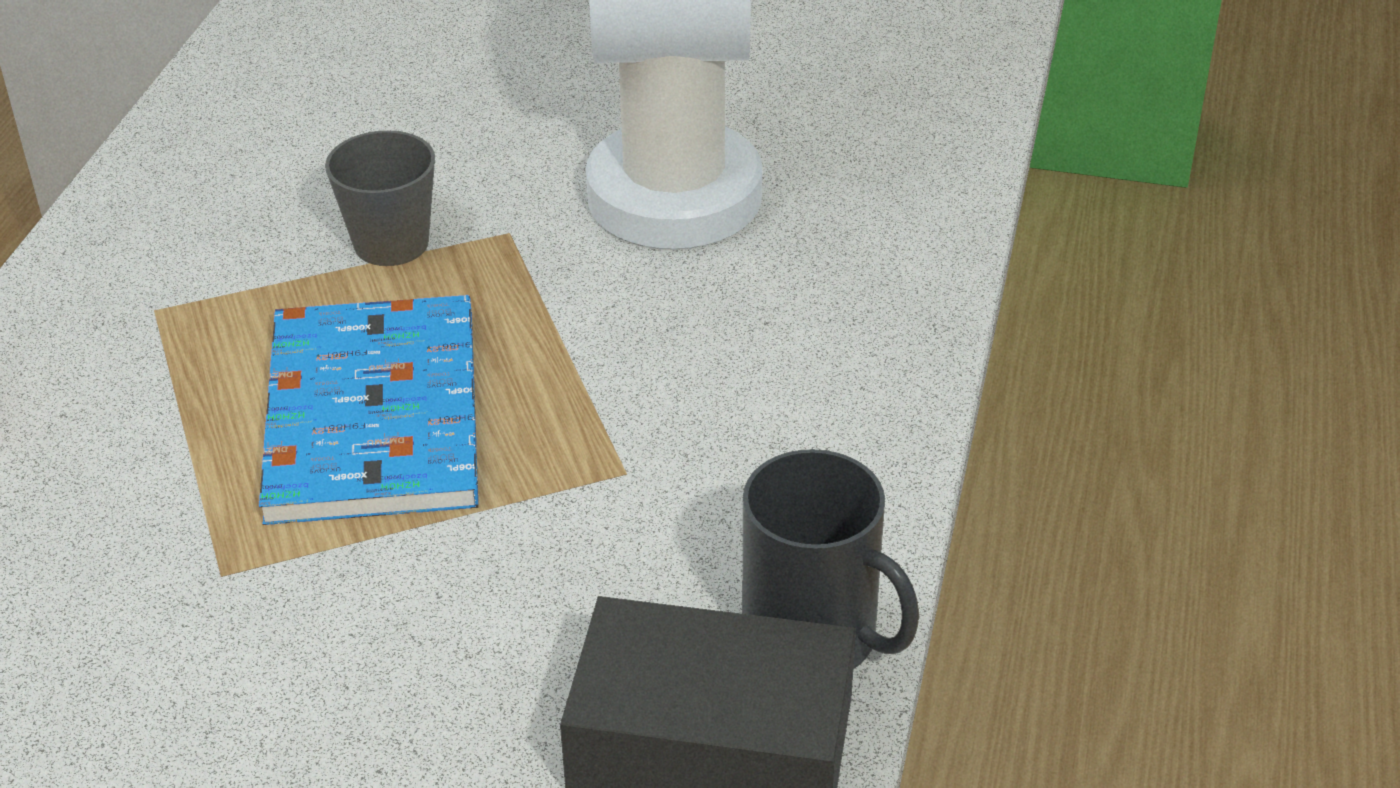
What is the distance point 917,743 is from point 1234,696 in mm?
389

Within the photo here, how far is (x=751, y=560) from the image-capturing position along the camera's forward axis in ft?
3.84

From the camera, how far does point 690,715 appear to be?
1109 mm

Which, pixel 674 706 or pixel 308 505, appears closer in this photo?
pixel 674 706

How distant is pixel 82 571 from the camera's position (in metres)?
1.28

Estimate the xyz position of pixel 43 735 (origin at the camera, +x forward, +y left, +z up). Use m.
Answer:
(1.181, 0.383, -0.199)

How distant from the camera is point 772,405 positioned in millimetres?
1394

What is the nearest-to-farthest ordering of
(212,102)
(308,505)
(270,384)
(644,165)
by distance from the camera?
(308,505) → (270,384) → (644,165) → (212,102)

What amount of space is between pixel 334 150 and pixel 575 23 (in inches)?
13.95

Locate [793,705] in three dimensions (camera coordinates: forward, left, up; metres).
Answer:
(1.114, -0.051, -0.171)

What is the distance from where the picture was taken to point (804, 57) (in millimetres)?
1732

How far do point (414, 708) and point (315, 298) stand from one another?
1.330 feet

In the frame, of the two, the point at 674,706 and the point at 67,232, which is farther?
the point at 67,232

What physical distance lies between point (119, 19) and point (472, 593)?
1582 millimetres

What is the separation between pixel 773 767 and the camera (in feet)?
3.60

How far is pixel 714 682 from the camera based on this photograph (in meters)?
1.13

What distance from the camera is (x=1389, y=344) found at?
114.18 inches
